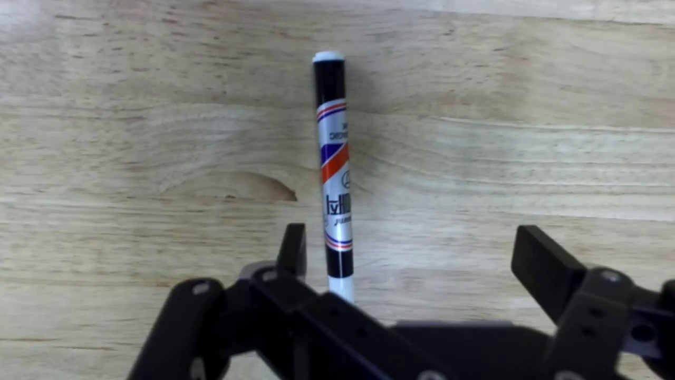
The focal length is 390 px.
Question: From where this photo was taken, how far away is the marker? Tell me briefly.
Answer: Roughly 19.6 cm.

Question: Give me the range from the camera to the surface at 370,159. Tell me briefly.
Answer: Roughly 21.3 cm.

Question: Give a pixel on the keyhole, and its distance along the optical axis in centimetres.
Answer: I don't see any keyhole in this image.

